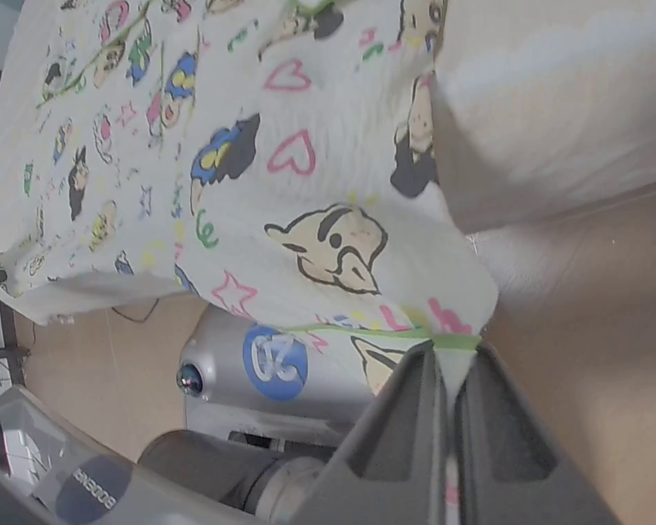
Input: The point at (480,110) and the point at (270,438): distance? Measure in centimetres.
Output: approximately 46.4cm
Input: depth from camera for the point at (279,379)
Measure in centimetres.
Output: approximately 41.5cm
Input: I want to know how far the point at (160,63) is from the camera. Measure in centimetres.
Output: approximately 23.3cm
Input: please estimate depth for the point at (270,438)
Measure in centimetres.
Output: approximately 46.7cm
Input: Distance from the point at (640,131) to the point at (269,461)? Measure in centimetres.
Output: approximately 36.2cm
